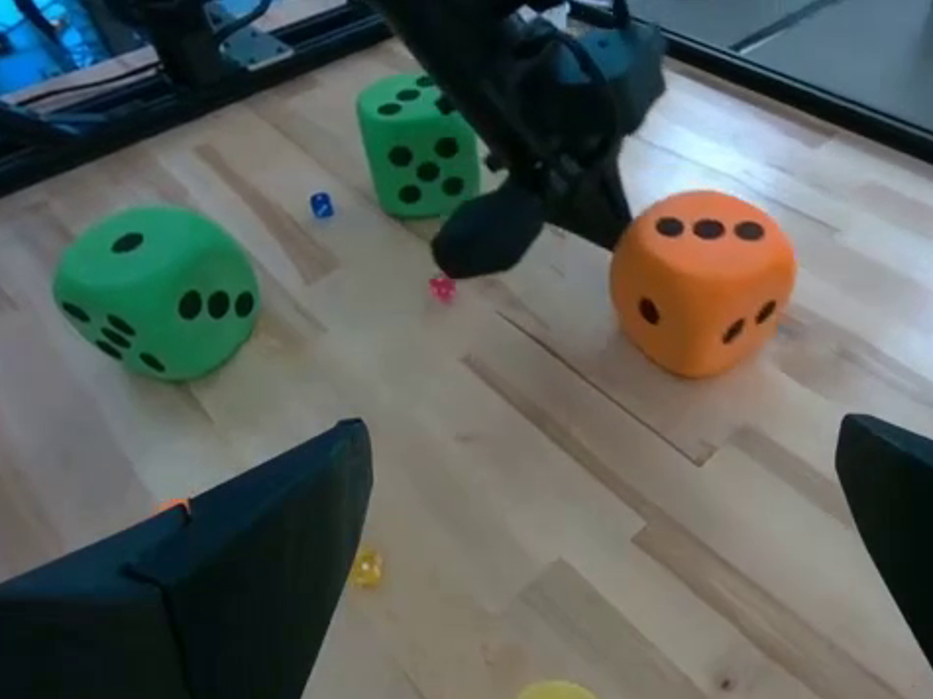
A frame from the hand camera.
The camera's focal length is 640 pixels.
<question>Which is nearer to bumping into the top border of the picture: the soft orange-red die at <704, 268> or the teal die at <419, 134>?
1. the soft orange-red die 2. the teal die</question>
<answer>2</answer>
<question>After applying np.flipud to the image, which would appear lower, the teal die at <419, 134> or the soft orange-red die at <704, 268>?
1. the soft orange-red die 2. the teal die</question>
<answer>2</answer>
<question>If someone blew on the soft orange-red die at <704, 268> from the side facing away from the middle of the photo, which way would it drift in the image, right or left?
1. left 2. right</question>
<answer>1</answer>
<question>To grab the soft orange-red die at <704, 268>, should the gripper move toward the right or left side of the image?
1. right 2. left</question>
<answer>1</answer>
